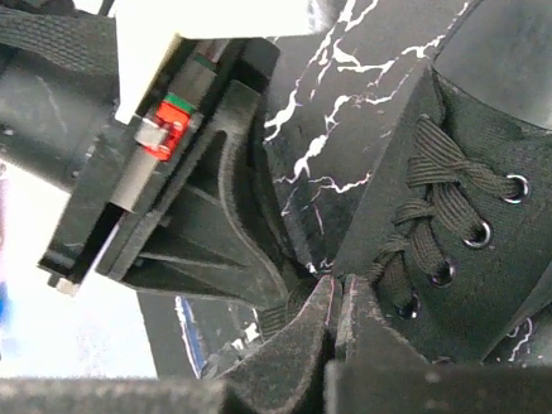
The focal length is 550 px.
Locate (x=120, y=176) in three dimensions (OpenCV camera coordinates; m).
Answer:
(-0.046, -0.009, 0.176)

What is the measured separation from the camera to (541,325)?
180 millimetres

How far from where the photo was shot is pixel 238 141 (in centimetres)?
17.0

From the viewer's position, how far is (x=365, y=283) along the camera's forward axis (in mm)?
133

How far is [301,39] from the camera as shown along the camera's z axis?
0.991 feet

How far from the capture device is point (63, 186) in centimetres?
19.6

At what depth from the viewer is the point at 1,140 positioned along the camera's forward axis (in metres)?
0.19

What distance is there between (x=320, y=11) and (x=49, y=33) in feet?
0.30

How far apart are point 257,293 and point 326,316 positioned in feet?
0.45

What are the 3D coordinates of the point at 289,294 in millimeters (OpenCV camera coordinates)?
(7, 39, 242)

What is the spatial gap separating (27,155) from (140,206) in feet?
0.13

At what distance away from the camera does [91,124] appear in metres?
0.18

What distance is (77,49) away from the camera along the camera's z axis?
7.10 inches

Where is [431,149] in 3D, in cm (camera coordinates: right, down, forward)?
(4.9, -1.8, 16.9)

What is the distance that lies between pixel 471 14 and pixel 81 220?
0.14m

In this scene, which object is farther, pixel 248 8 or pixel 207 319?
pixel 207 319

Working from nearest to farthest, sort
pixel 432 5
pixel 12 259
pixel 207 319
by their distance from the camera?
pixel 432 5
pixel 207 319
pixel 12 259

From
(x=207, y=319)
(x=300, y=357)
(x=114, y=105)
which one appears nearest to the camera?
(x=300, y=357)

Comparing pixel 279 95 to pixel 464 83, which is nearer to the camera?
pixel 464 83

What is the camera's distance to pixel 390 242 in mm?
180

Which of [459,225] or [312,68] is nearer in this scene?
[459,225]

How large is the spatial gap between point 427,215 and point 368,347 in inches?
3.56

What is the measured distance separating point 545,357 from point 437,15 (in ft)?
0.48
